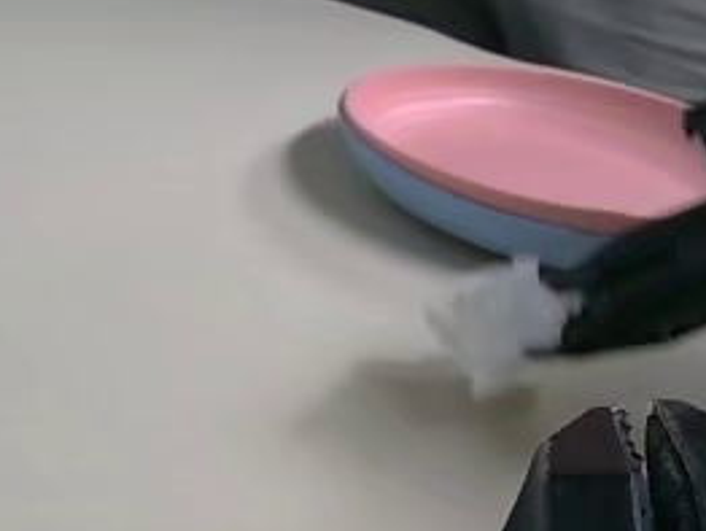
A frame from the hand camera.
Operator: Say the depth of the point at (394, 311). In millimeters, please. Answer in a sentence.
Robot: In this image, the depth of the point at (394, 311) is roughly 356 millimeters.
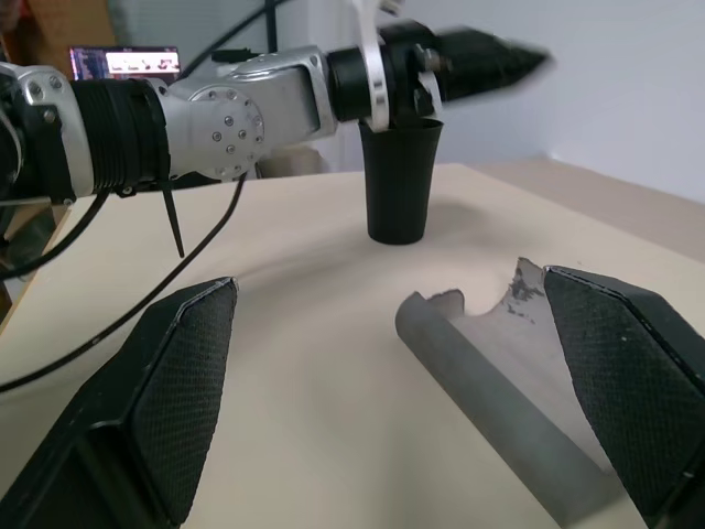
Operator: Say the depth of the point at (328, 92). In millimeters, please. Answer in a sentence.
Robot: In this image, the depth of the point at (328, 92) is roughly 285 millimeters.
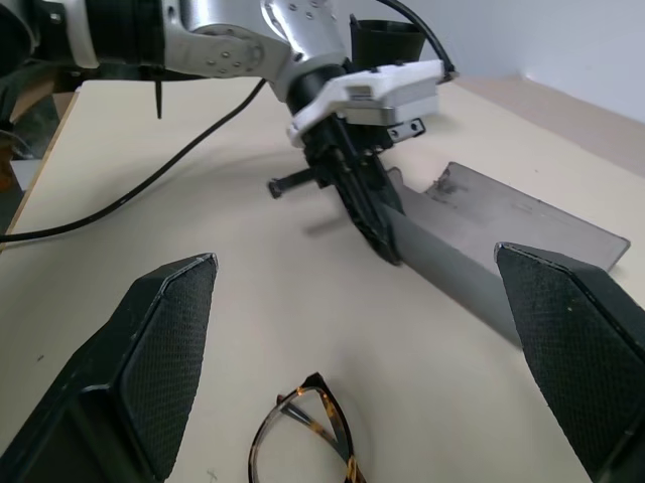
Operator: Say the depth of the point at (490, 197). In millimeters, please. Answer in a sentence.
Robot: In this image, the depth of the point at (490, 197) is roughly 296 millimeters.
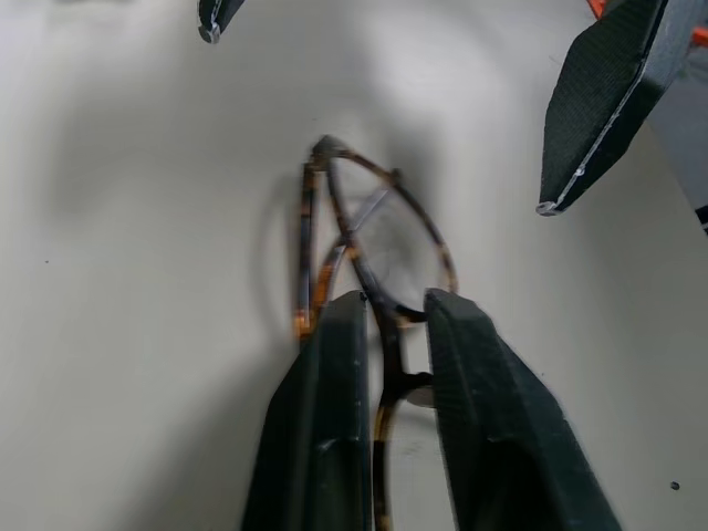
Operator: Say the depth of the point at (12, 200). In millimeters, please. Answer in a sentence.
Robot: In this image, the depth of the point at (12, 200) is roughly 118 millimeters.
